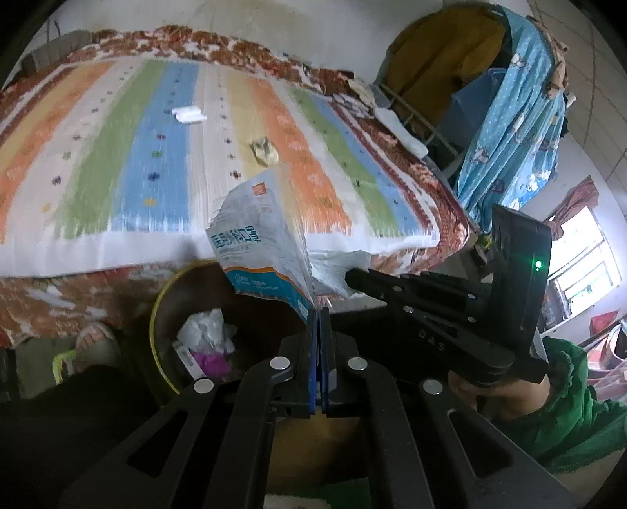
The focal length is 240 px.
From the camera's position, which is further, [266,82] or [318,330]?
[266,82]

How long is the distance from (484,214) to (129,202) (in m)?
2.013

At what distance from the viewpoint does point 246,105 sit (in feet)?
1.858

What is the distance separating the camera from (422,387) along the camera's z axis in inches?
2.49

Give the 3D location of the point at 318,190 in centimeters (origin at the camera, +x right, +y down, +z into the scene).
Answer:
(0.1, -14.5, 49.7)

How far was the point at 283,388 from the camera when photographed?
0.235 ft

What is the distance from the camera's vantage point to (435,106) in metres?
0.982

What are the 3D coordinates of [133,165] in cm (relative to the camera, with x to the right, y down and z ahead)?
(-29.8, -15.2, 28.5)

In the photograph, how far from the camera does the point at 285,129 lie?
591 millimetres

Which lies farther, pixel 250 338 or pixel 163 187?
pixel 250 338

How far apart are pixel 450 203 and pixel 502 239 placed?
2.925 ft

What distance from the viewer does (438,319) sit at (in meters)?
0.143

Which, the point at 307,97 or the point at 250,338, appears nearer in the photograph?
the point at 250,338

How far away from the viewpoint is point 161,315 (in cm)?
29.1

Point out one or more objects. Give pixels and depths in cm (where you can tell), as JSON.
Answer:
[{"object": "yellow-rimmed trash bin", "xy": [157, 313], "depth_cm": 26.5}, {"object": "striped bedspread", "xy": [157, 157], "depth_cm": 31.9}, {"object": "mask packet", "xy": [259, 243]}]

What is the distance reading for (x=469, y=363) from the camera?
0.112 meters

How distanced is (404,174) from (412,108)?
66.6cm

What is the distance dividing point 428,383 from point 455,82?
1356 millimetres
